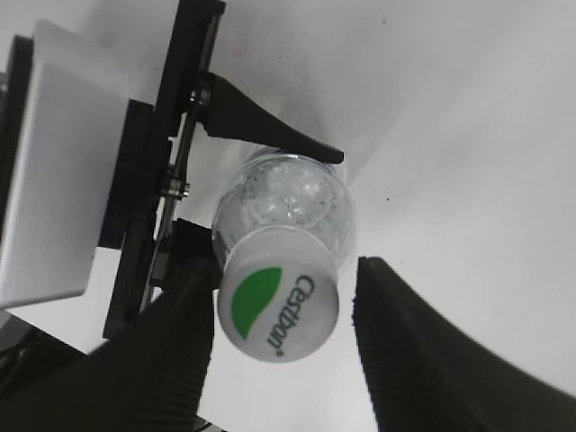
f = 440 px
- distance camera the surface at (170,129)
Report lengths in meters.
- Roughly 0.177 m.
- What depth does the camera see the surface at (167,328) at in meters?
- Around 0.084 m.
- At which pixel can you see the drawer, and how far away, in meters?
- I don't see the drawer anywhere in the frame.
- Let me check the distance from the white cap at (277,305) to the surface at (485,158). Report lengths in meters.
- About 0.211 m apart.
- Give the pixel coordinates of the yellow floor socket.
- This photo doesn't show any yellow floor socket.
